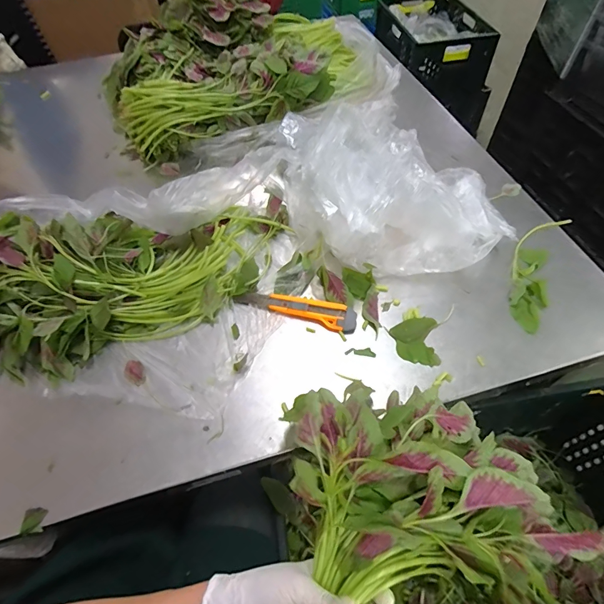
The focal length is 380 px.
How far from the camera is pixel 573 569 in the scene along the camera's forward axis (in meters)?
0.677

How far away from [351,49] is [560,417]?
40.35 inches

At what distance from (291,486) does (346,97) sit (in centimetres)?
85.2

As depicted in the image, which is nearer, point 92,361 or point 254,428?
point 254,428

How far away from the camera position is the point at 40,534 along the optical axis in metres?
0.446

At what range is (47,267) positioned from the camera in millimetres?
584

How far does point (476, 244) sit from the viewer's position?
0.625 metres

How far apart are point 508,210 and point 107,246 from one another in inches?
28.01

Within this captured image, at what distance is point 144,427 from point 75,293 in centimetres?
23.1

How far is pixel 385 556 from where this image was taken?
0.335 m

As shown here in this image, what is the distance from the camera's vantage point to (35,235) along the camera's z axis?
55.4 cm

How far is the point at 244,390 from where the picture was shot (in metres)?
0.524

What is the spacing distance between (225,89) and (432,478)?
33.38 inches

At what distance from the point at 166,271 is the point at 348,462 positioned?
424 mm

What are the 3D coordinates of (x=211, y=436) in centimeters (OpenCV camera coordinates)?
(-11.8, 17.5, 49.5)

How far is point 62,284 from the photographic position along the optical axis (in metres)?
0.554

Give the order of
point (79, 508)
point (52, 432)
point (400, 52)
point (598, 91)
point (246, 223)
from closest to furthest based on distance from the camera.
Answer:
point (79, 508) < point (52, 432) < point (246, 223) < point (598, 91) < point (400, 52)

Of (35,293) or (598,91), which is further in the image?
(598,91)

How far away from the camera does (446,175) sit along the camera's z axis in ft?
2.132

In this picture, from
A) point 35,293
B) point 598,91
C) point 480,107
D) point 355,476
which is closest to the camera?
point 355,476

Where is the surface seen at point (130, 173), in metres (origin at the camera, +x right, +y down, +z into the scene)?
(-0.392, -0.293, 0.865)

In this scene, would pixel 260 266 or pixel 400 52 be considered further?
pixel 400 52

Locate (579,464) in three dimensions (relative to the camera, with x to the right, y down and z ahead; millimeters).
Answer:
(561, 329, 764)
